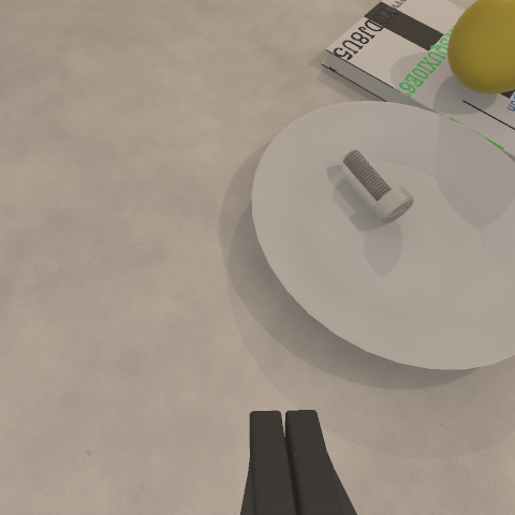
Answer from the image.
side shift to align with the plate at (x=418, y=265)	right 9.8 cm
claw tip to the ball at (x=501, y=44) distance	30.3 cm
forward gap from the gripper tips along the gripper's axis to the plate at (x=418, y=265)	16.8 cm
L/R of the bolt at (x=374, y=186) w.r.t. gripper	right
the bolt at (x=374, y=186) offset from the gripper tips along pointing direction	19.2 cm
